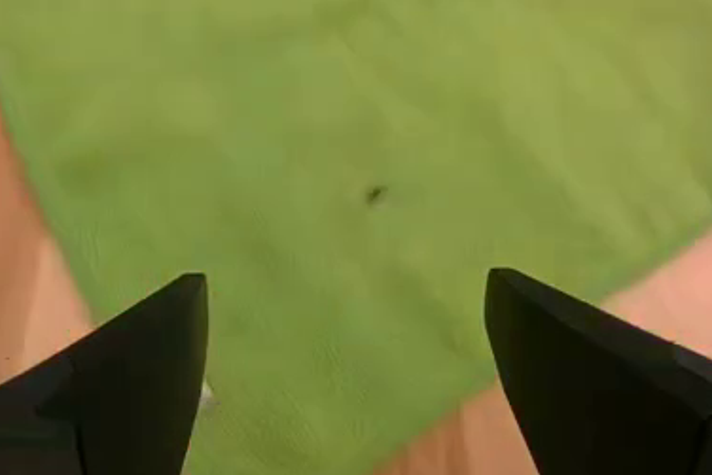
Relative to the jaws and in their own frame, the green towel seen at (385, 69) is 29 millimeters to the right, 17 millimeters up and 154 millimeters forward.
